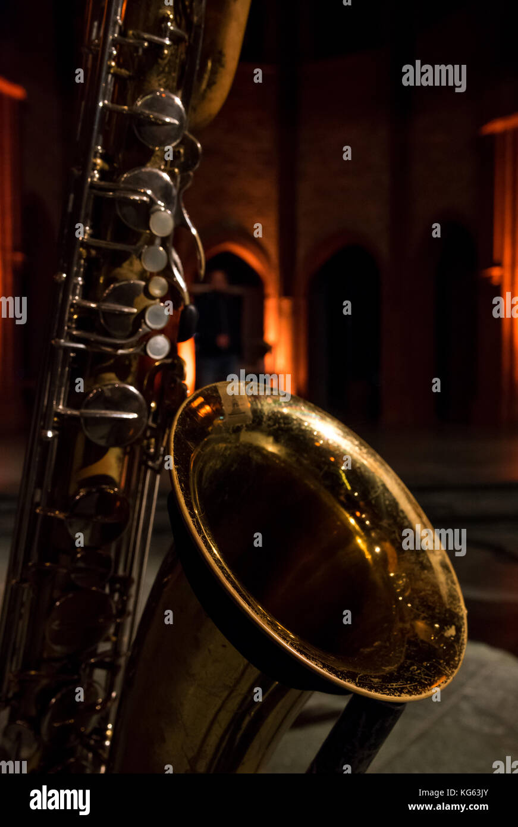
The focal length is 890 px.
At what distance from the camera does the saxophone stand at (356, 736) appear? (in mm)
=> 350
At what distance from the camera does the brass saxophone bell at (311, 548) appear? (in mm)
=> 382
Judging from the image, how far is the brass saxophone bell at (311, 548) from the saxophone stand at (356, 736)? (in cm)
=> 7.7
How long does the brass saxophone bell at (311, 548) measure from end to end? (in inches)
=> 6.3
